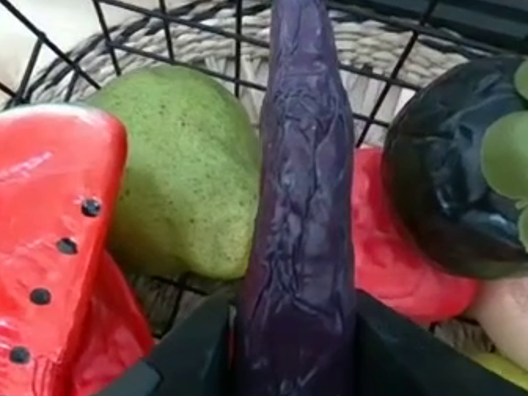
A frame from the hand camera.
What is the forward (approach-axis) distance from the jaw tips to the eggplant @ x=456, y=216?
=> 0.028 m
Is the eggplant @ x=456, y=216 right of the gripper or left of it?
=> Right
